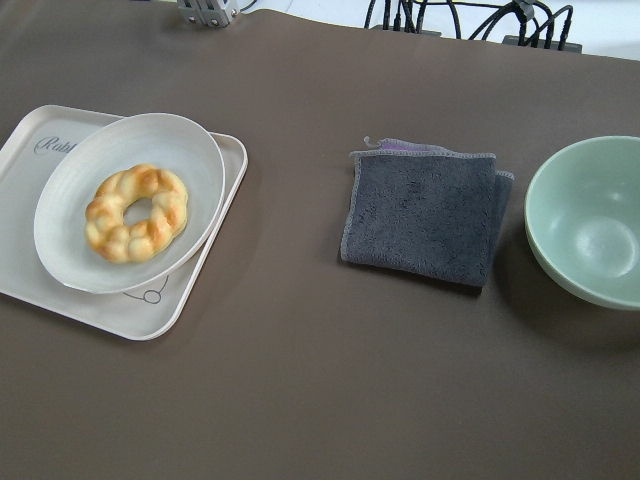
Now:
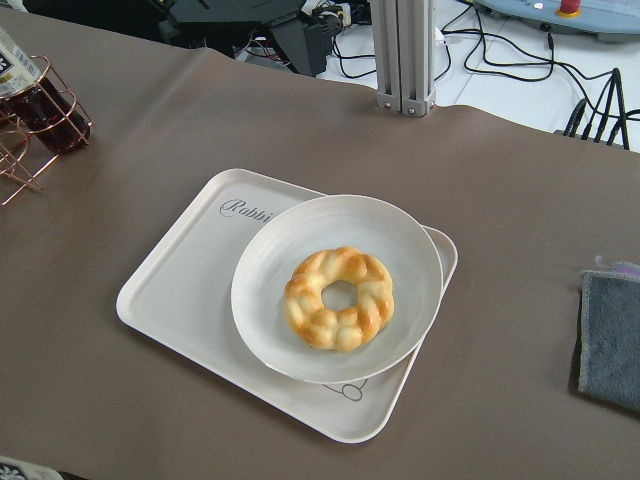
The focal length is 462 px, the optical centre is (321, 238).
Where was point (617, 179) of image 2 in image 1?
[398, 62]
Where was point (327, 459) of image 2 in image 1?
[130, 357]
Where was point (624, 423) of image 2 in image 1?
[379, 281]
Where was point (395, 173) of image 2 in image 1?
[199, 87]
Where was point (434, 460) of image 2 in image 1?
[221, 341]
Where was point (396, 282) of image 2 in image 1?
[194, 191]
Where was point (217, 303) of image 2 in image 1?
[32, 239]
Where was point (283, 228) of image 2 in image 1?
[87, 156]
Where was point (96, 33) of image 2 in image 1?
out of view
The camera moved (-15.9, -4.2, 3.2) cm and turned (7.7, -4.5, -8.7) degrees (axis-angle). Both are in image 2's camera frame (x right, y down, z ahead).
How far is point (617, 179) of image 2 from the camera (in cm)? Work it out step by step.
Same point in image 1: (398, 62)
Lens distortion: small
Without the rotation = (398, 62) rotated by (-7.7, 4.5, 8.7) degrees = (453, 143)
Shift in x = 453 - 617 = -164 px
Pixels from centre = 453 - 321 = 132 px
Depth = (focal length · move right - pixels from centre · move ahead) / shift = (462 · (-15.9) - 132 · 3.2) / (-164) = (-7345.8 - 422.4) / (-164) = -7768.2 / (-164) = 47.4 cm
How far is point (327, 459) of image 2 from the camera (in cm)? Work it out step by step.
Same point in image 1: (130, 357)
Lens distortion: small
Without the rotation = (130, 357) rotated by (-7.7, 4.5, 8.7) degrees = (144, 392)
Shift in x = 144 - 327 = -183 px
Pixels from centre = 144 - 321 = -177 px
Depth = (focal length · move right - pixels from centre · move ahead) / shift = (462 · (-15.9) - (-177) · 3.2) / (-183) = (-7345.8 - (-566.4)) / (-183) = -6779.4 / (-183) = 37.0 cm
